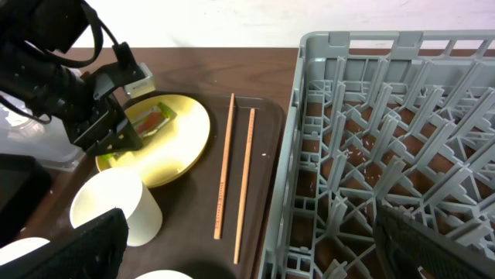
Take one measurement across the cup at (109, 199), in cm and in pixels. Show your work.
True span ~ 9.7 cm
Endpoints: (80, 190), (161, 217)
Span in the image = sqrt((161 - 80)**2 + (217 - 190)**2) = 85 px
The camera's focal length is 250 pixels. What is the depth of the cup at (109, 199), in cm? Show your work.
Depth = focal length * true span / span in the image = 250 * 9.7 / 85 = 28.5 cm
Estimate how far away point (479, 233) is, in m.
0.199
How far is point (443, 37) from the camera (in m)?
0.335
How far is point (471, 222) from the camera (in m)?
0.202
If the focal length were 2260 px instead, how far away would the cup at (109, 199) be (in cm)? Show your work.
Depth = focal length * true span / span in the image = 2260 * 9.7 / 85 = 257.9 cm
